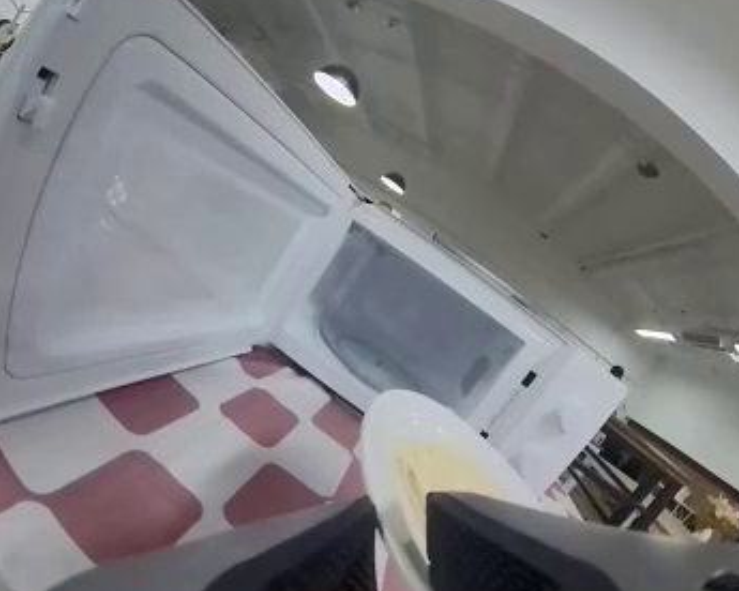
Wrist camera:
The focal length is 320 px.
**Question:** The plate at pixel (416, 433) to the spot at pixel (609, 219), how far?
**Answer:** About 439.9 centimeters.

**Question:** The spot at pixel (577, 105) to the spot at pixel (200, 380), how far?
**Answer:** About 345.1 centimeters.

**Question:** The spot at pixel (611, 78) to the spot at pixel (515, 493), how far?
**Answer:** About 153.2 centimeters.

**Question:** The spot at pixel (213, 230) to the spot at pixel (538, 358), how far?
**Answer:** About 37.4 centimeters.

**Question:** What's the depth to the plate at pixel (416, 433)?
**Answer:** About 15.3 centimeters.

